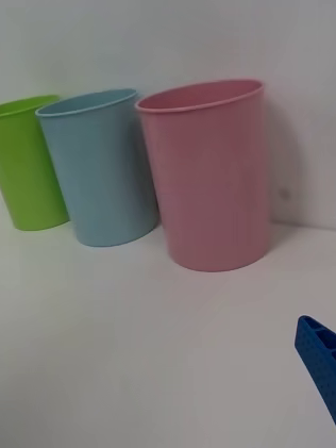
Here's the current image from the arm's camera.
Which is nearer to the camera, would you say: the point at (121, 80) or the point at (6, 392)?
point at (6, 392)

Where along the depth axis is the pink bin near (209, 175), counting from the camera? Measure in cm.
50.8

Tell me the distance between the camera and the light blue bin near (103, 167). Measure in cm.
61.8

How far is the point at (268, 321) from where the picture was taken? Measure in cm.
46.5

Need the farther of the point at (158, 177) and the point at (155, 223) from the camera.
point at (155, 223)

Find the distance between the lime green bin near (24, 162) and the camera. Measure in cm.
72.0

